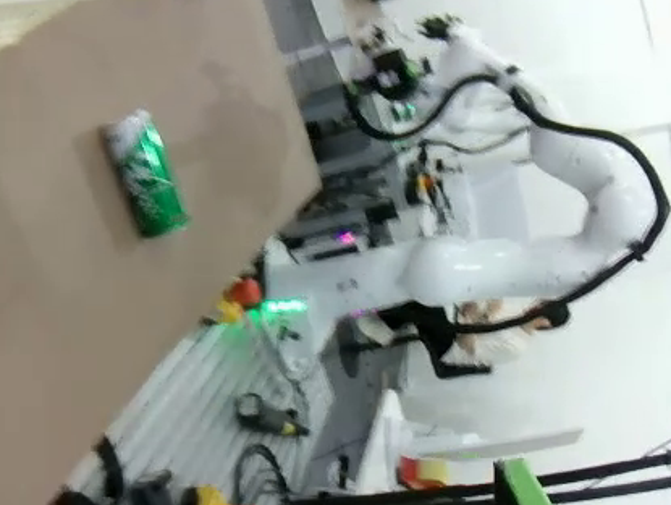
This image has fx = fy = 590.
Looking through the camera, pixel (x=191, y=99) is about 83.4 centimetres away.
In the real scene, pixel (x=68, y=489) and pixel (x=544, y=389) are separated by 297.9 centimetres, point to point.
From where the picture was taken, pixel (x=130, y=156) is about 60.2 centimetres away.
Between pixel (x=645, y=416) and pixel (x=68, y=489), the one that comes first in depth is pixel (x=68, y=489).
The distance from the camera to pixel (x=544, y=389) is 310.6 centimetres.
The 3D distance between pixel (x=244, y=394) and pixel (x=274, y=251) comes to 32.6 centimetres.
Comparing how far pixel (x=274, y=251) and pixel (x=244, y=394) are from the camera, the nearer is pixel (x=244, y=394).
